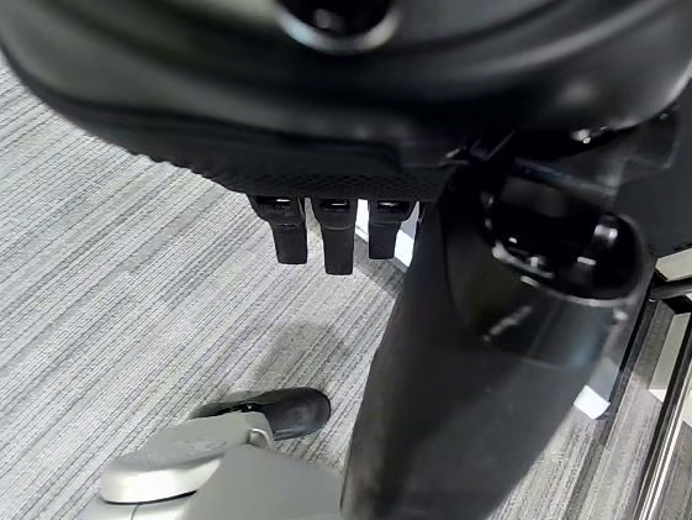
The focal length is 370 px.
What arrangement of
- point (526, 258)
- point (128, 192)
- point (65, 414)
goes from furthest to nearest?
point (128, 192) > point (65, 414) > point (526, 258)

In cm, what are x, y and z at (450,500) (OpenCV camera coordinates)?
(2.1, 4.8, 7.1)

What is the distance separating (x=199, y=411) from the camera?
57.3 cm

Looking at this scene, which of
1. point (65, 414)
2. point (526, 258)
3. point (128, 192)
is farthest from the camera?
point (128, 192)

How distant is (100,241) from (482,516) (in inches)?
26.73

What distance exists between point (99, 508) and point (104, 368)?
1.183ft

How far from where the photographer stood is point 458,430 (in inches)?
2.57

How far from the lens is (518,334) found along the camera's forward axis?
57 millimetres

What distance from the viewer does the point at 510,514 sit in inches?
24.63

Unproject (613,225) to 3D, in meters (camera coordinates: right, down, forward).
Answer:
(0.045, -0.006, 0.059)

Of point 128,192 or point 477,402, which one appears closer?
point 477,402

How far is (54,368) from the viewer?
0.56 m

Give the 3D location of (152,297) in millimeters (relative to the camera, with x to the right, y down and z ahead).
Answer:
(-296, 58, 608)

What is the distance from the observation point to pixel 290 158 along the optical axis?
0.221 ft

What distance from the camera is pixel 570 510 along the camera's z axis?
25.50 inches

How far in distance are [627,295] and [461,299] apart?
0.03 m

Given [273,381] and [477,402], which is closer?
[477,402]

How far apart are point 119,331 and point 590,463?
863 millimetres

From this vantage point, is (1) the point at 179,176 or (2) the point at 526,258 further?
(1) the point at 179,176

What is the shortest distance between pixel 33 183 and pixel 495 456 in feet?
2.49

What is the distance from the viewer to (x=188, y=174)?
666mm

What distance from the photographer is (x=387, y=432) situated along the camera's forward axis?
0.247 ft
